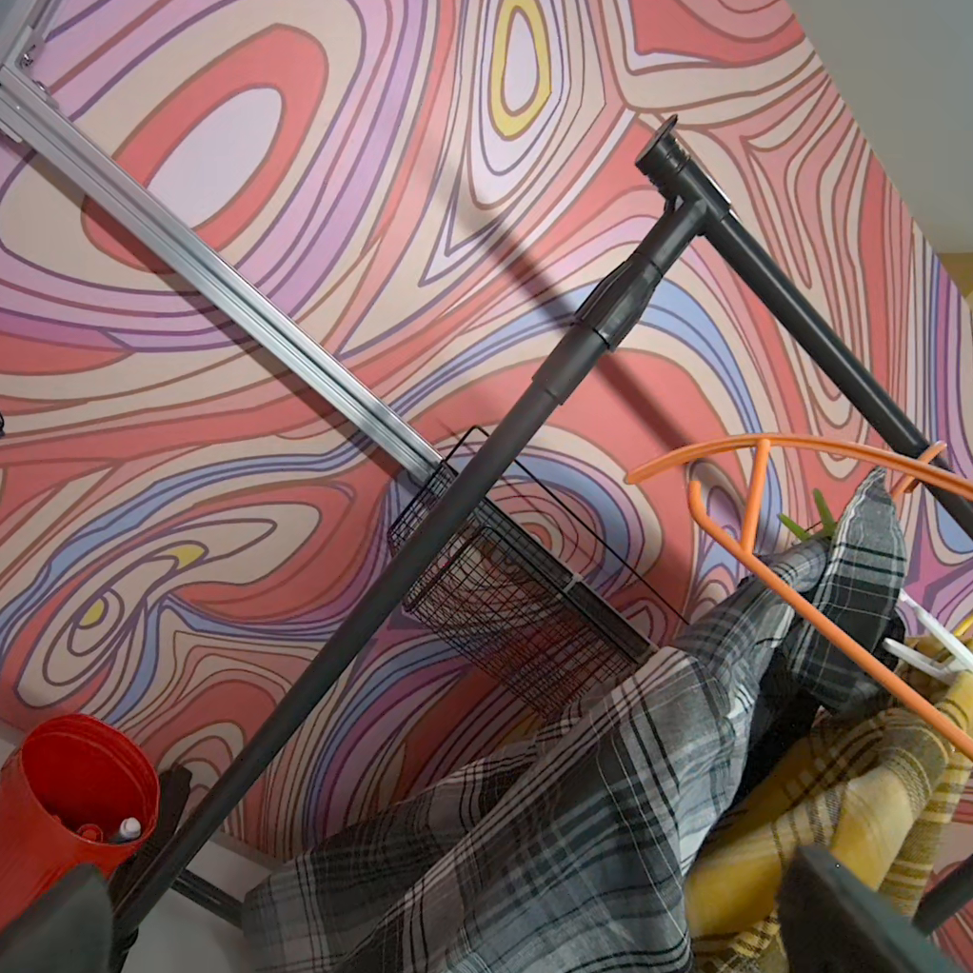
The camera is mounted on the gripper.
> How much reach is still needed along the approach axis to get level with the rack pole at (615, 305), in mm? Answer in a sentence.
Only counting the approach direction, the rack pole at (615, 305) is forward of the fingertip plane by 342 millimetres.
> Does the rack pole at (615, 305) lie on the left-hand or right-hand side of the gripper? Answer in a sentence.
Measured against the claw, the rack pole at (615, 305) lies right.
> How far must the arm move sideways so the gripper is aligned with the white clothespin at (963, 662), in mm? Answer in a sentence.
The side offset from the fingertips to the white clothespin at (963, 662) works out to 325 millimetres to the right.
> In the end effector frame, what up/down move lines me up with the rack pole at (615, 305), in mm? Answer in a sentence.
In the end effector's frame, the rack pole at (615, 305)'s up/down displacement from the approach line is 33 millimetres up.
> Give the along-axis distance from the fingertip plane to the white clothespin at (963, 662). Give it in mm. Answer in a sentence.
Looking down the gripper's axis, the fingertips are behind the white clothespin at (963, 662) by 246 millimetres.
